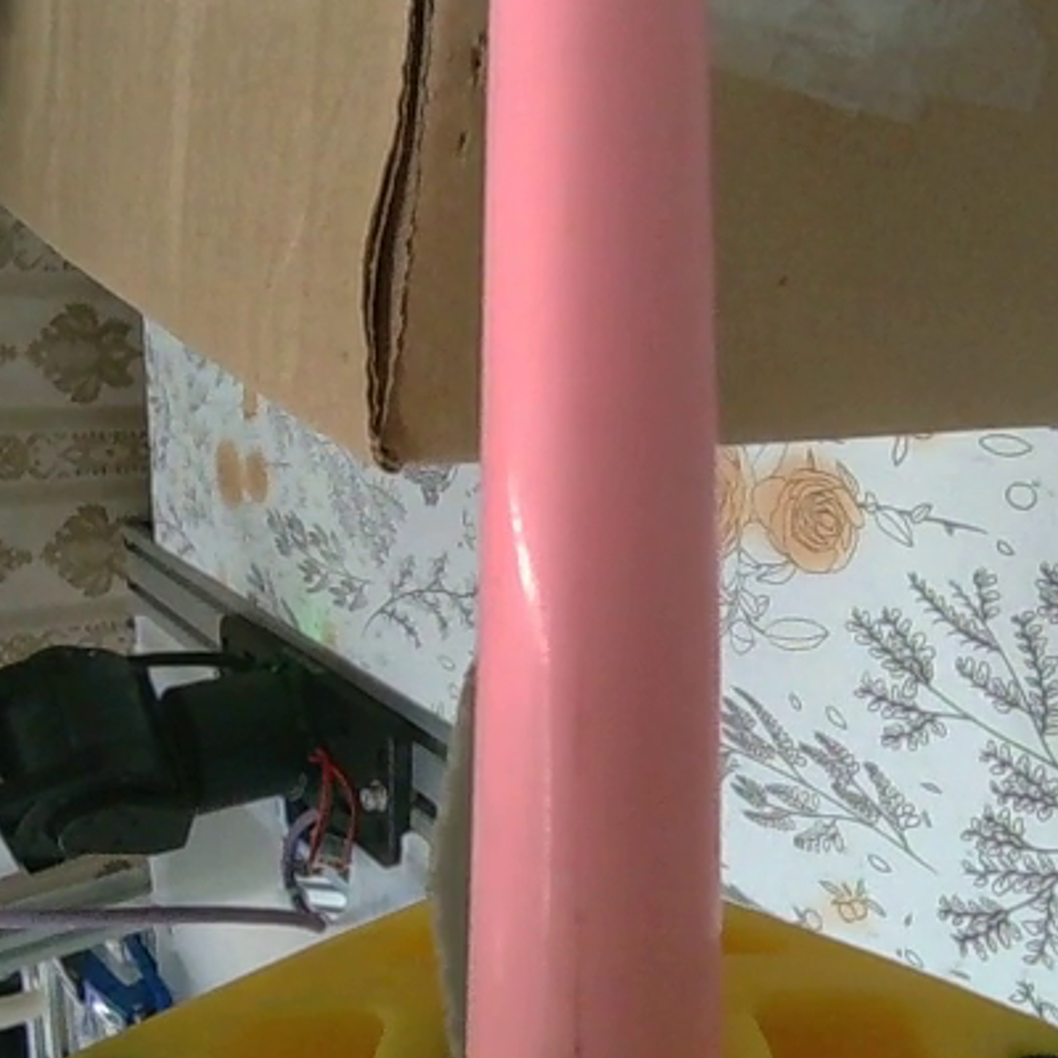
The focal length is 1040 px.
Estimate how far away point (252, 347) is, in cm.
11.7
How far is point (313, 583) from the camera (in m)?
0.51
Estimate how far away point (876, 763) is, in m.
0.25
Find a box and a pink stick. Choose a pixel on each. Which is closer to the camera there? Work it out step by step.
Box: pixel (982, 170), depth ≈ 13.9 cm
Pink stick: pixel (593, 1009), depth ≈ 5.2 cm
Comparison: 5.2 < 13.9
Closer to the camera: pink stick
